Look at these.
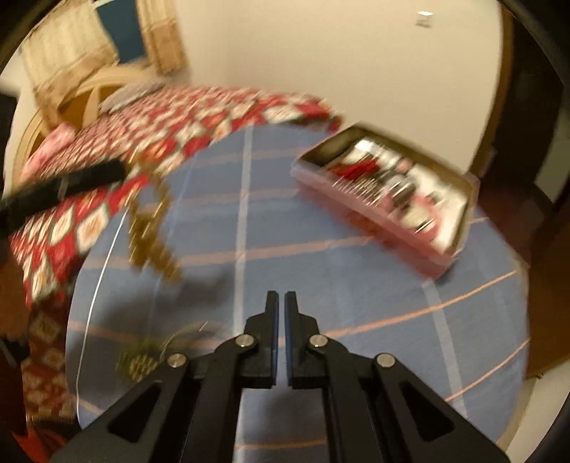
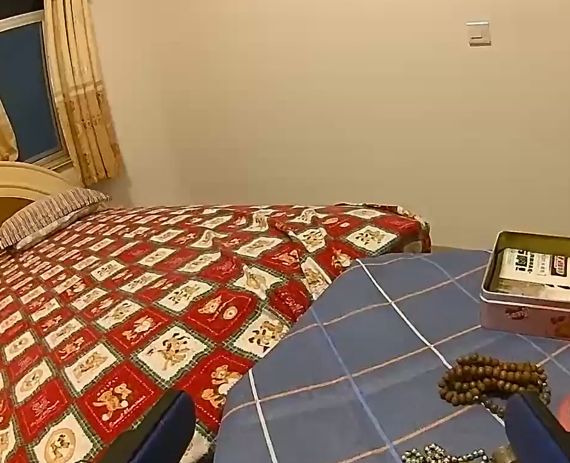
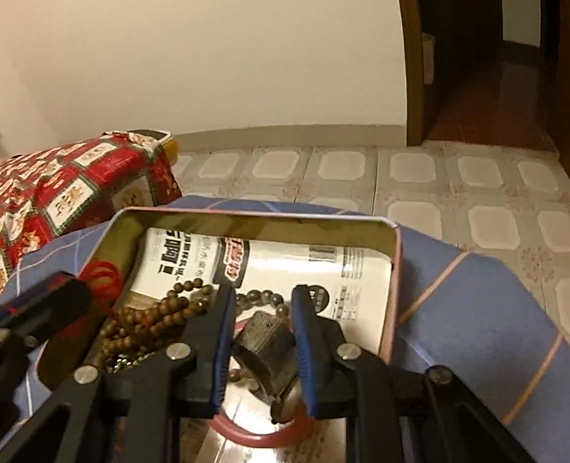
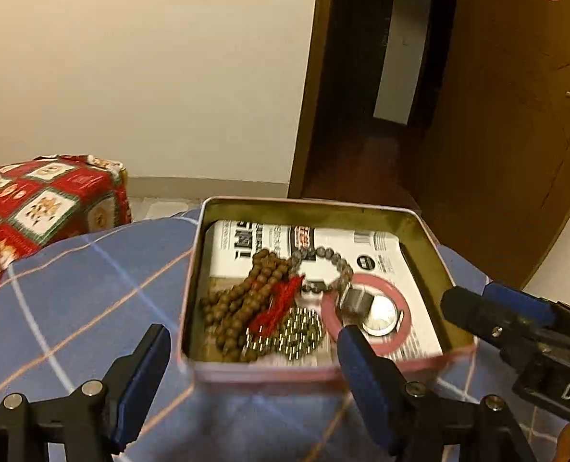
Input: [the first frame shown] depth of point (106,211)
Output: Along the camera's viewing axis, point (106,211) is 300 millimetres out.
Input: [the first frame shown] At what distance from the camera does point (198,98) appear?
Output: From the lens, point (198,98) is about 691 millimetres away.
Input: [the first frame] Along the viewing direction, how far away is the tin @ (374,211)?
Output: Relative to the camera, the tin @ (374,211) sits at a depth of 178 millimetres.
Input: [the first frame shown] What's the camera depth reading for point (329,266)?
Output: The range from the camera to point (329,266) is 199 millimetres.
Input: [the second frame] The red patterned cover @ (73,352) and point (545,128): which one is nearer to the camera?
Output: Checking the red patterned cover @ (73,352) against point (545,128), the one with less depth is the red patterned cover @ (73,352).
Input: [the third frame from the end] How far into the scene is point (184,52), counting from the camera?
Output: The depth of point (184,52) is 2020 millimetres.
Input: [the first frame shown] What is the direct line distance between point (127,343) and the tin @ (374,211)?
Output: Point (127,343) and the tin @ (374,211) are 266 millimetres apart.
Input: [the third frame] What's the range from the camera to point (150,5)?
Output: In camera coordinates, point (150,5) has a depth of 931 millimetres.
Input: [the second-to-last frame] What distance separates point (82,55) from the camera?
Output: Relative to the camera, point (82,55) sits at a depth of 1157 millimetres.
